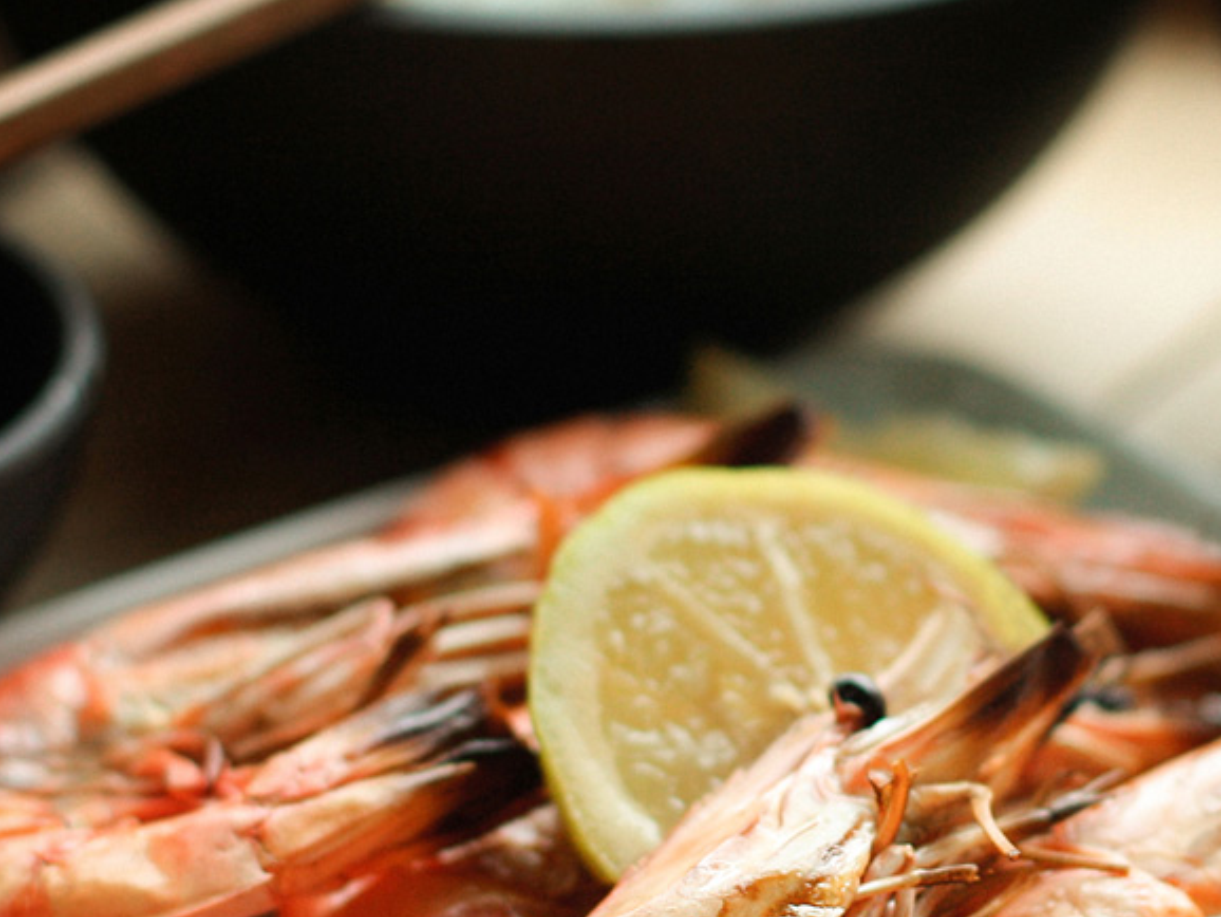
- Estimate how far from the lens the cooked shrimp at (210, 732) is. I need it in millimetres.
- The cooked shrimp at (210, 732) sits about 323 mm away.
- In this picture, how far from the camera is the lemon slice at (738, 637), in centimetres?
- Approximately 31.7 cm.
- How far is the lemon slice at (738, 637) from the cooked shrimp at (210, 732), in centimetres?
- Best guess: 5.8 cm.
